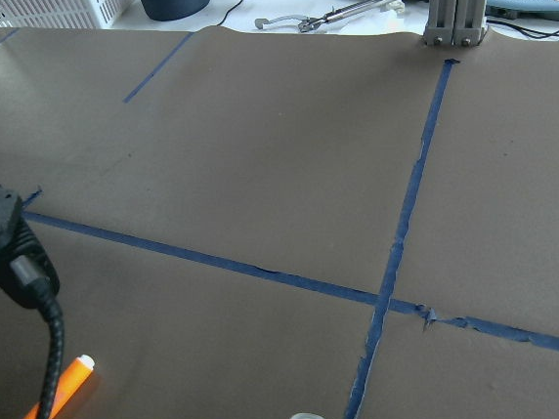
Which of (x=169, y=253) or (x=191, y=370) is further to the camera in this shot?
(x=169, y=253)

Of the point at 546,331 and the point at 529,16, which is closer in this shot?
the point at 546,331

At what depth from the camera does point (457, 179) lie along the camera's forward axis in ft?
1.36

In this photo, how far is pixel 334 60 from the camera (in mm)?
592

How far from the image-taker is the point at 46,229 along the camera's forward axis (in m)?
0.47

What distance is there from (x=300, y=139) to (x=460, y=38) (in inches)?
9.39

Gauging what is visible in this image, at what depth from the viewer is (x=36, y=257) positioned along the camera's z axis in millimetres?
210

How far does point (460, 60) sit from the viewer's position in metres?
0.54

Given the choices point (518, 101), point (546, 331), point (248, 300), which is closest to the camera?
point (546, 331)

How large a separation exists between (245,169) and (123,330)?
20.1cm

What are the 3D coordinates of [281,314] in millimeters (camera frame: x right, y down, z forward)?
(2, 82, 352)

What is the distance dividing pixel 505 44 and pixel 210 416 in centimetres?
52.8

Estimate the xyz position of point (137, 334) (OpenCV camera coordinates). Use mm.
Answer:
(-114, 100, 361)

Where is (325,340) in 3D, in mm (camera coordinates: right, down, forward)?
(34, 96, 330)

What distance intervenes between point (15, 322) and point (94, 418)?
0.428ft

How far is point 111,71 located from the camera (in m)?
0.68

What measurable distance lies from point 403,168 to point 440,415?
0.755ft

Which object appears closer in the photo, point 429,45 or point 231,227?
point 231,227

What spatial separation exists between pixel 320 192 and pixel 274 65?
253mm

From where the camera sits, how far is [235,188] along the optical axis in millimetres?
459

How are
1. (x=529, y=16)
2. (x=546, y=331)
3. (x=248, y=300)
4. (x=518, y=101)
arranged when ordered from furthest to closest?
(x=529, y=16), (x=518, y=101), (x=248, y=300), (x=546, y=331)

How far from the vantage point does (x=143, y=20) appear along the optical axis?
3.407 ft

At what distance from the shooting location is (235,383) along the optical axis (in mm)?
320
